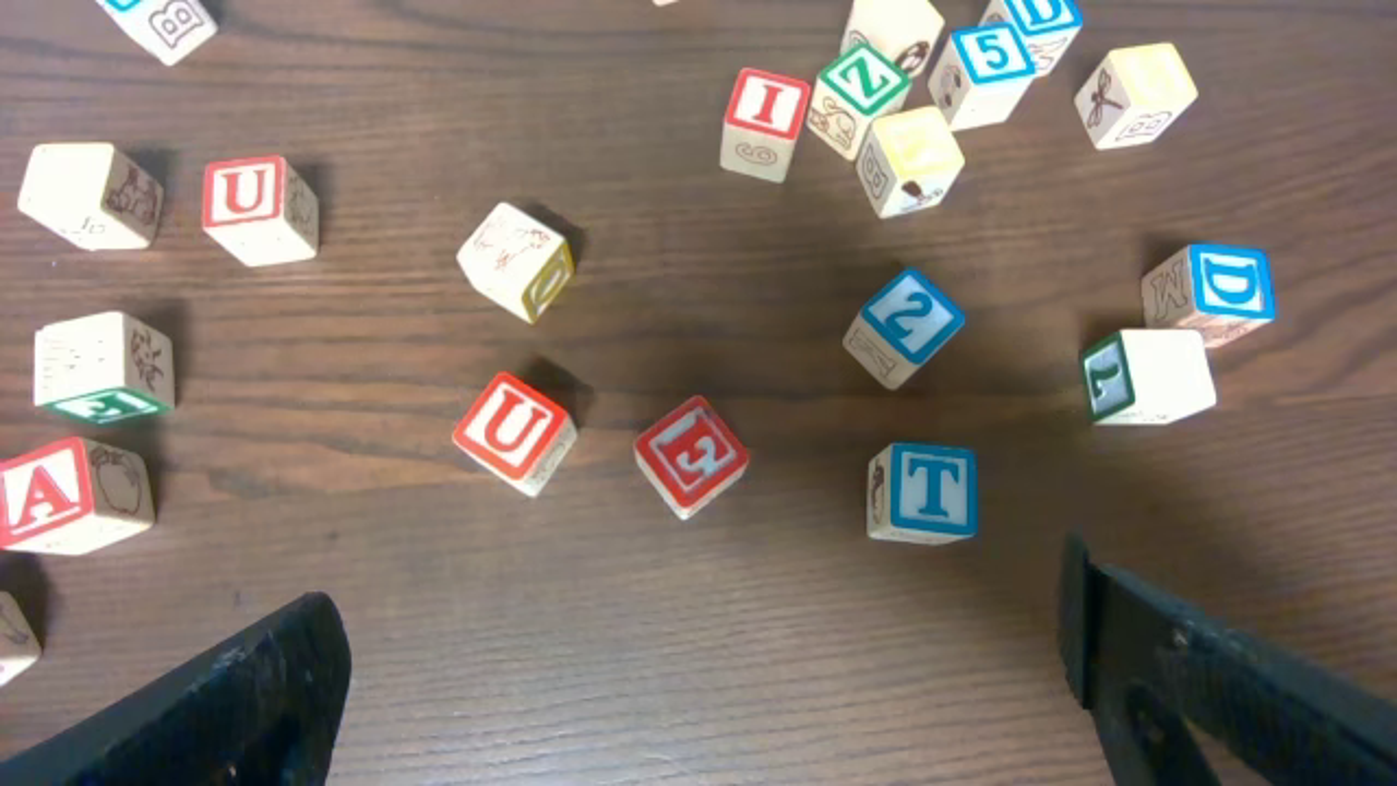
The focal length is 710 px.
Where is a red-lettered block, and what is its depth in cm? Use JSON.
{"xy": [690, 455], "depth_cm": 24.3}
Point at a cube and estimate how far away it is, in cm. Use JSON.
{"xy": [90, 195], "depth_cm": 26.8}
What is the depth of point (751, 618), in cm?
25.6
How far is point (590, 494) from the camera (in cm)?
26.8
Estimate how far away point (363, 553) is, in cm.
25.9
